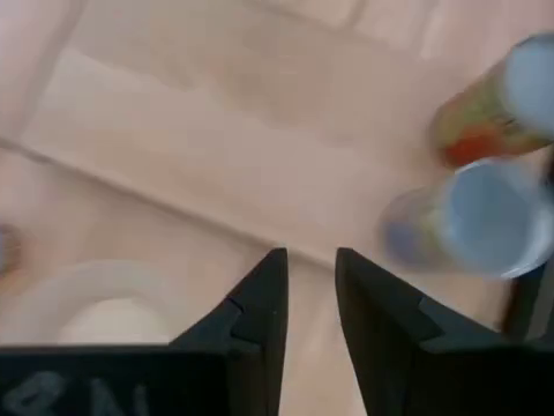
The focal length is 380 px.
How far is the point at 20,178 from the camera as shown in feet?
1.113

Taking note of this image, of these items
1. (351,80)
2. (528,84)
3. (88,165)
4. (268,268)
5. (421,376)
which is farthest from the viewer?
(351,80)

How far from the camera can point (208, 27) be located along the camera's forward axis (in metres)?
0.320

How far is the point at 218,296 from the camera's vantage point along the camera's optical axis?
0.333 m

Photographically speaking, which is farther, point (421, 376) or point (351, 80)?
point (351, 80)

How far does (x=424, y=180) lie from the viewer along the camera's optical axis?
311mm

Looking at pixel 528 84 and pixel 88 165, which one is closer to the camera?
pixel 528 84

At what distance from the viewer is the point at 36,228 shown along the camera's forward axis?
334mm

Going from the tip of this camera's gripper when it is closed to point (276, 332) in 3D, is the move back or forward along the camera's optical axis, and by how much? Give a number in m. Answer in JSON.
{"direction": "back", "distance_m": 0.032}

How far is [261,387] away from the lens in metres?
0.061

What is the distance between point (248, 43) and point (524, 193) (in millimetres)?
237

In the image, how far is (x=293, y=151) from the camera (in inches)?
12.16

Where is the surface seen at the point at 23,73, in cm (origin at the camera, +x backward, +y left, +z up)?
(-35.4, 23.9, 12.7)

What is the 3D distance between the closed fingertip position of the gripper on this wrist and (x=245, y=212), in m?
0.195

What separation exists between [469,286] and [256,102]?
229 millimetres

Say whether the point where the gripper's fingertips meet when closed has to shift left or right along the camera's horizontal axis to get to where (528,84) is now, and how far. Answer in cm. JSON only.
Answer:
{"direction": "right", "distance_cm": 13.9}

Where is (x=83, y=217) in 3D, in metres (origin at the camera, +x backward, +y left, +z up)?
(-0.337, 0.173, -0.009)

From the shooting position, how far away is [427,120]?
318 mm

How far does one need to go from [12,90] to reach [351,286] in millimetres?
392

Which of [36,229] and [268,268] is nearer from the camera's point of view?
[268,268]

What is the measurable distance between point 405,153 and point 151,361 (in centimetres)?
30.9

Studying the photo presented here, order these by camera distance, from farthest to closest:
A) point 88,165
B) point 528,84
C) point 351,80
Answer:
1. point 351,80
2. point 88,165
3. point 528,84

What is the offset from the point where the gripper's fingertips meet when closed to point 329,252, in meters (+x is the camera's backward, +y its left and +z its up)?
(-0.190, -0.030, -0.017)

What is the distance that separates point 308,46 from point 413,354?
306mm

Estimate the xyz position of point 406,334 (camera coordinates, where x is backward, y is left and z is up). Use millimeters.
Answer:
(-65, -23, -22)

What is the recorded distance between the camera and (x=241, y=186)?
0.303 m
